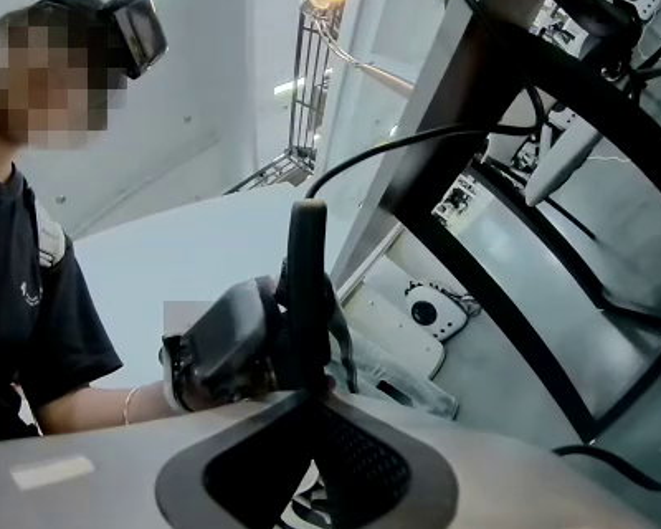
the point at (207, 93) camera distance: 424.4cm
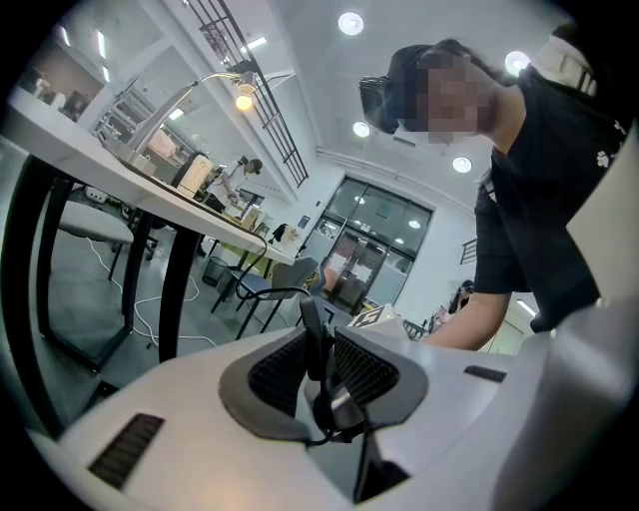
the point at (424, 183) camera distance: 405.0cm
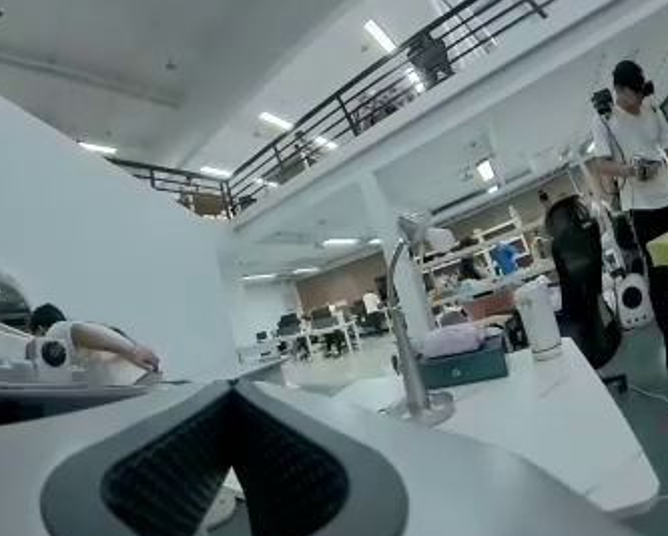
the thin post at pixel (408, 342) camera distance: 68.2cm
